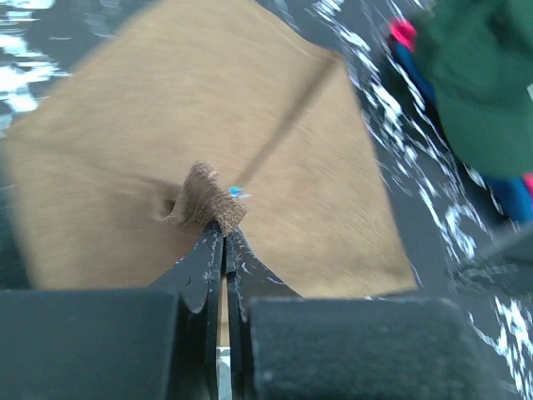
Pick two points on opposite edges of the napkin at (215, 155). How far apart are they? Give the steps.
True size: about 28.2 cm
Edges: (14, 217), (360, 112)
Size in the image = sqrt((360 - 14)^2 + (217 - 112)^2) = 362 px
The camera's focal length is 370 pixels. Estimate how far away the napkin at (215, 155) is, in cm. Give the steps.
Distance from the camera = focal length * true size / size in the image = 370 * 28.2 / 362 = 28.8 cm
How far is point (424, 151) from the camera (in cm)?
39.4
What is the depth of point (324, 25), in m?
0.401
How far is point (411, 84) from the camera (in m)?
0.428
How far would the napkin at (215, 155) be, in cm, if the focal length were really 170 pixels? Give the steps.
Distance from the camera = focal length * true size / size in the image = 170 * 28.2 / 362 = 13.2 cm
